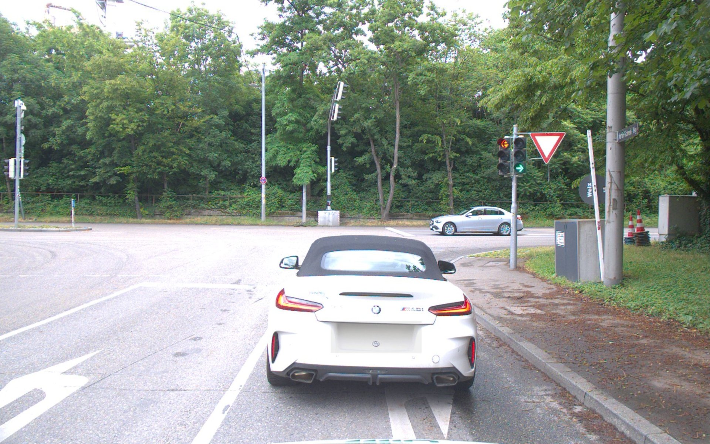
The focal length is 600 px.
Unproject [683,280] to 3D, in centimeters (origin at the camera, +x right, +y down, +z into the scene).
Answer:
(594, 110, 1101)

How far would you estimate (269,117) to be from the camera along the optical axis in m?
46.4

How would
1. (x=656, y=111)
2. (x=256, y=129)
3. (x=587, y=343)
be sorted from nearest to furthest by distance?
(x=587, y=343) < (x=656, y=111) < (x=256, y=129)

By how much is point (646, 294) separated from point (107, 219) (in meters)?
36.4

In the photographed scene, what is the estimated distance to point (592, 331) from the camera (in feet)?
24.9

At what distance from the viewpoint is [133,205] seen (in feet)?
128

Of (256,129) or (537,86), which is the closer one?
(537,86)

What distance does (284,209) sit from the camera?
4095 cm

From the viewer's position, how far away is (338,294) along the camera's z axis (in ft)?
15.4

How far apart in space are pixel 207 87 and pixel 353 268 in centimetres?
3626

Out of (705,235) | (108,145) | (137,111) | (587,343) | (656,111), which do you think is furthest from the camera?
(108,145)

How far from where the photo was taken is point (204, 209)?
40872 millimetres

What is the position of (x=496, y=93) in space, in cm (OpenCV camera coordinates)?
(431, -377, 1894)

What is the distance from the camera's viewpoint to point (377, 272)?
5255mm

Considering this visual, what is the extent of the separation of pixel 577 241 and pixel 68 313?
9.43 meters

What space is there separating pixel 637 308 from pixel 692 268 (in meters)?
5.00

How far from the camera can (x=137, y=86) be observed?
35597mm

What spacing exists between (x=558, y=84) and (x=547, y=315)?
9104 mm

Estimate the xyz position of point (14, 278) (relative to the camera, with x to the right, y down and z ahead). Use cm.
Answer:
(-732, 121, 1262)

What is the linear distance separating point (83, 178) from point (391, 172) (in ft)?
68.0

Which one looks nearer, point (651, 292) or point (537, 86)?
point (651, 292)

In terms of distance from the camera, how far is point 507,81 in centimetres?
1717
